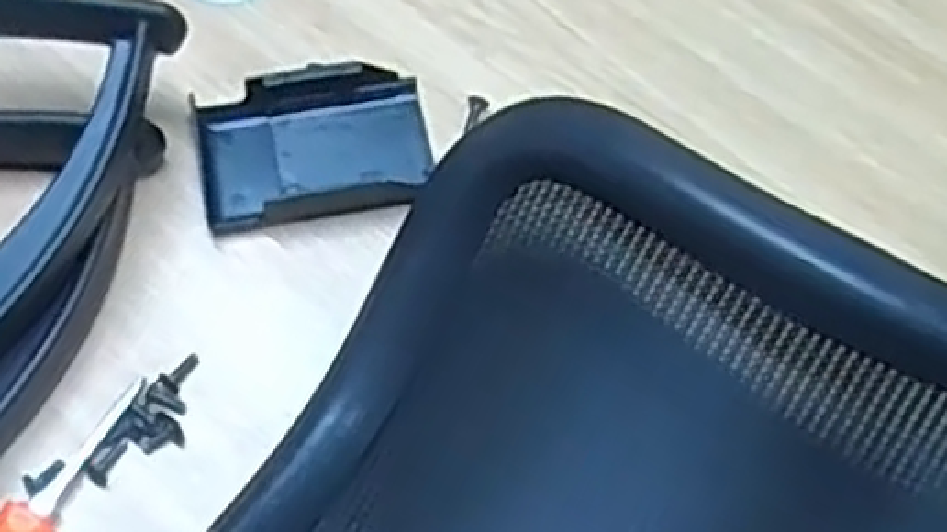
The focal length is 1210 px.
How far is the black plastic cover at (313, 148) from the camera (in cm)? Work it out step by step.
Endpoints: (199, 161), (425, 123)
Physical size ~ 12.6 cm
Size in pixels = sqrt((425 - 199)**2 + (161 - 123)**2) = 229 px
Distance from the camera = focal length * physical size / size in pixels = 1210 * 12.6 / 229 = 66.6 cm
